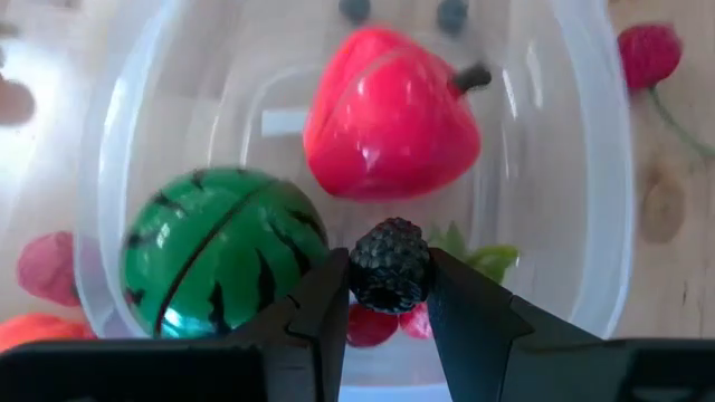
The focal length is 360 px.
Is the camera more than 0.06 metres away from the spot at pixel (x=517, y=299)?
yes
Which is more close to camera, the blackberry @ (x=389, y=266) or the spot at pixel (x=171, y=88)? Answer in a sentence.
The blackberry @ (x=389, y=266) sits closer.
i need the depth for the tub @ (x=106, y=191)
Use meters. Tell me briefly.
Close to 0.167 metres.
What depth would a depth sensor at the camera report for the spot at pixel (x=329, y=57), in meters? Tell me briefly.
Looks like 0.171 metres.
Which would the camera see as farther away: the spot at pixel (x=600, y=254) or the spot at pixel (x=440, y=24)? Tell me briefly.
The spot at pixel (x=440, y=24), I'd say.
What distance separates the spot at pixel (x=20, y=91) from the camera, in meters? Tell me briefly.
0.182 metres.
